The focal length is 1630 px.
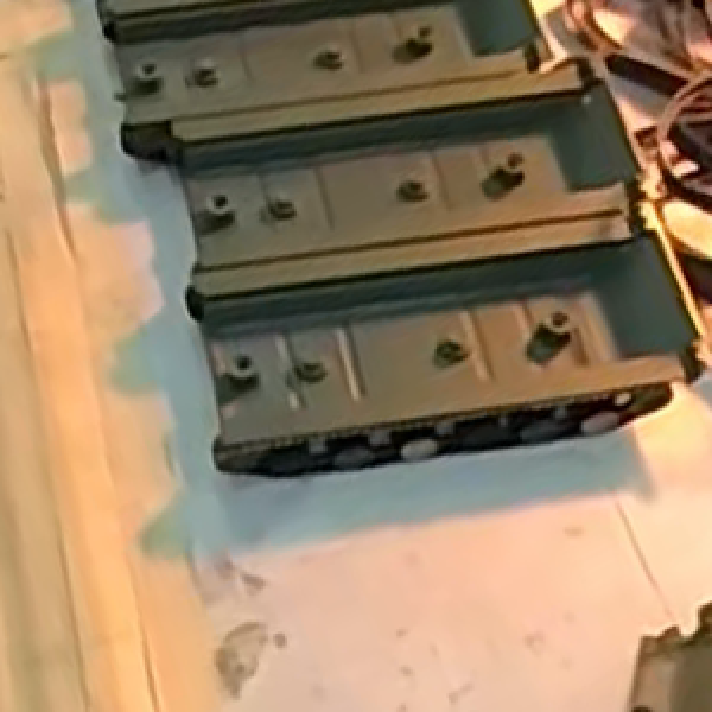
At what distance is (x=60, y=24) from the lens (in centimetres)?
40.4

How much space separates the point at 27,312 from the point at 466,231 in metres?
0.095

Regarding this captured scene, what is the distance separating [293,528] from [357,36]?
12.9 cm

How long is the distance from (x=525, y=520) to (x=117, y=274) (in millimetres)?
105

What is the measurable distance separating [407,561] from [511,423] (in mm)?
36

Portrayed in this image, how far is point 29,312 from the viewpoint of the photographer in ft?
1.126

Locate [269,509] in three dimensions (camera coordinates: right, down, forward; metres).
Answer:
(-0.017, 0.031, 0.327)

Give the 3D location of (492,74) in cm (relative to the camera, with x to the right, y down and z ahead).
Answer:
(3.1, -6.5, 37.8)

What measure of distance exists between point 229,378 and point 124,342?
0.093ft

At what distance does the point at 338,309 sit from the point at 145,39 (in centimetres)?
9.2

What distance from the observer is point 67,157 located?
1.233 ft

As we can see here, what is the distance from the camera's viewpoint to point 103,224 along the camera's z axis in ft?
1.204

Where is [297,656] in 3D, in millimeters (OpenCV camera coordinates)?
(-11, 57, 309)

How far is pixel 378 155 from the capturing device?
0.369 metres

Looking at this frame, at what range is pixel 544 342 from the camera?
344mm

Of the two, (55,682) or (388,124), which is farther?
(388,124)

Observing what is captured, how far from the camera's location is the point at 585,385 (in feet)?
1.081

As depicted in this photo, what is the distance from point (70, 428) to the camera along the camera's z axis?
329 mm

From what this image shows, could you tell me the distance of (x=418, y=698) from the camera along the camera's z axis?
1.001 feet
